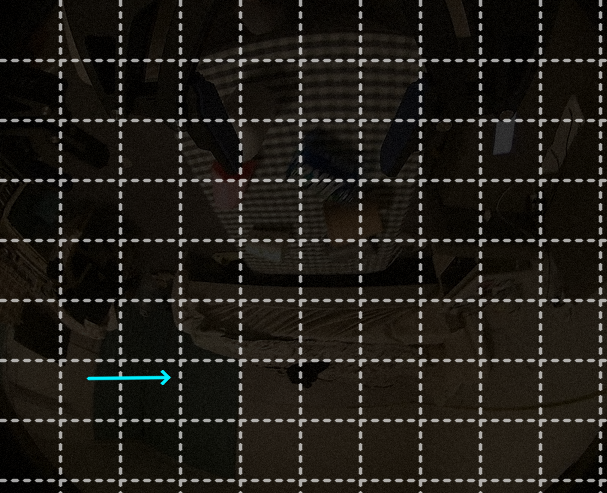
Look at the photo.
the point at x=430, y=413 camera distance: 5 feet.
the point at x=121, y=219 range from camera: 4 feet.
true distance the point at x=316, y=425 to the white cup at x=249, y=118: 9 feet.
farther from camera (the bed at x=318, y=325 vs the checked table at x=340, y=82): The bed.
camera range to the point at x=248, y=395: 7 feet.
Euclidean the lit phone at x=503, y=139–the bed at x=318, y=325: 4 feet.
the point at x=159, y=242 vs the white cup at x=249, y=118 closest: The white cup at x=249, y=118.
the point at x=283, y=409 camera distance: 7 feet.
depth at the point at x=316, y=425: 6 feet.
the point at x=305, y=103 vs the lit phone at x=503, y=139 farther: The lit phone at x=503, y=139.
